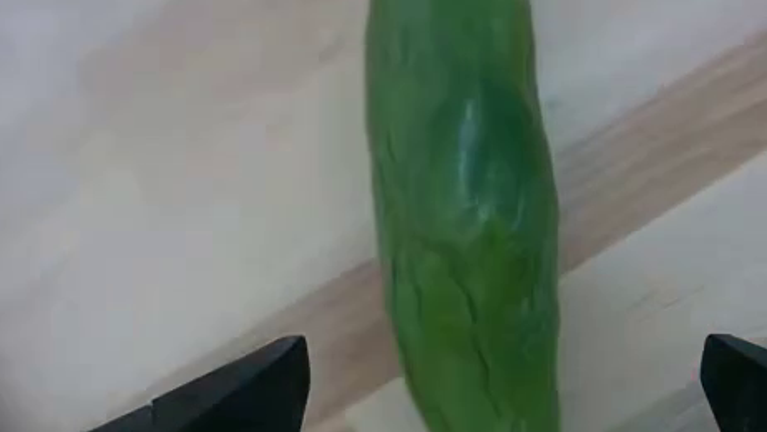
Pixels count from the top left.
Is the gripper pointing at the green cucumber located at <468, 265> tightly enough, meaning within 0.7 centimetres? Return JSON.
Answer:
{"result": false}
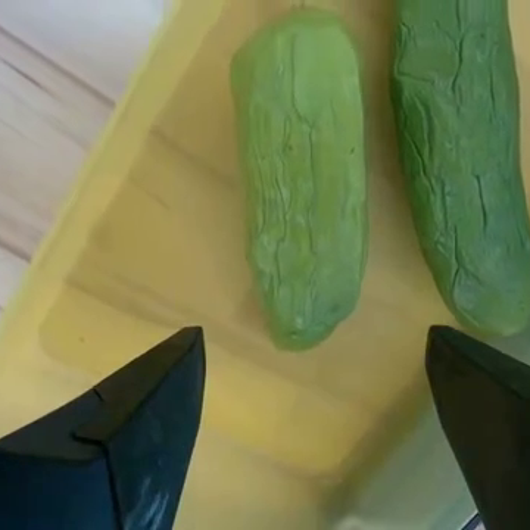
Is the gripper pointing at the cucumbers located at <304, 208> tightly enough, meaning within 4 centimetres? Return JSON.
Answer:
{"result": true}
